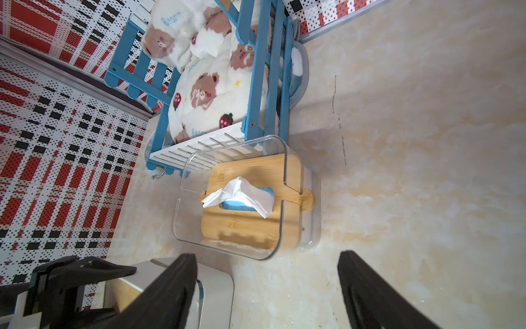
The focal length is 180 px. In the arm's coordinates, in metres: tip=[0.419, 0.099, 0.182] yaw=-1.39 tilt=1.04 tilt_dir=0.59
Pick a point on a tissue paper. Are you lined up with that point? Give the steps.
Tissue paper: pixel (238, 191)
Going straight down, the gripper lands at: (345, 261)
Offset right in the picture: about -0.087 m
Offset up in the picture: about 0.071 m
Picture right, in the arm's axes = (cos(yaw), sin(yaw)) = (cos(-1.39), sin(-1.39)) = (0.180, -0.984)
Picture up, in the arm's axes = (-sin(yaw), cos(yaw)) = (0.984, 0.180)
Move = offset right * picture right + offset up * picture up = -0.087 * (0.180, -0.984) + 0.071 * (0.984, 0.180) = (0.054, 0.098) m
Goal = tip + move = (0.419, 0.099) + (0.054, 0.098) = (0.473, 0.197) m
Distance to move = sqrt(0.054^2 + 0.098^2) = 0.112 m
Lined up (within 0.02 m)? 0.112 >= 0.02, so no
